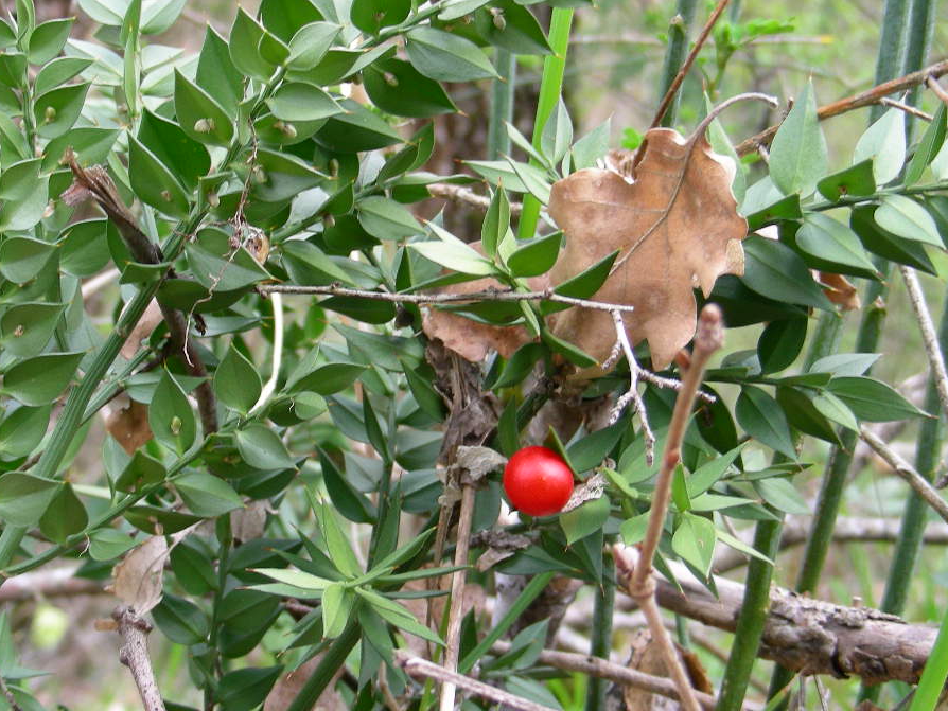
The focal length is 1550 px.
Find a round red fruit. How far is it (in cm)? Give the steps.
Location: (538, 481)
Endpoints: (515, 451), (559, 512)
Apparent size = sqrt((559 - 515)^2 + (512 - 451)^2) = 75 px
Actual size: about 1.2 cm
Depth = focal length * actual size / apparent size = 1550 * 1.2 / 75 = 24.8 cm
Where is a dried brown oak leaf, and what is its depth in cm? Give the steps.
Location: (648, 240)
Endpoints: (596, 374), (698, 132)
Apparent size = sqrt((698 - 596)^2 + (374 - 132)^2) = 263 px
Actual size: about 4.4 cm
Depth = focal length * actual size / apparent size = 1550 * 4.4 / 263 = 25.9 cm
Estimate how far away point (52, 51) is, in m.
0.270
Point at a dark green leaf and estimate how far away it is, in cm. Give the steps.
Location: (41, 377)
Endpoints: (5, 392), (84, 353)
Apparent size = sqrt((84 - 5)^2 + (392 - 353)^2) = 88 px
Actual size: about 1.5 cm
Depth = focal length * actual size / apparent size = 1550 * 1.5 / 88 = 26.4 cm
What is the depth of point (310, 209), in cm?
28.2
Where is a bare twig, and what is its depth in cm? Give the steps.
Location: (431, 298)
Endpoints: (256, 288), (630, 307)
Apparent size = sqrt((630 - 256)^2 + (307 - 288)^2) = 374 px
Actual size: about 6.3 cm
Depth = focal length * actual size / apparent size = 1550 * 6.3 / 374 = 26.1 cm
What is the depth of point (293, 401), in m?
0.271
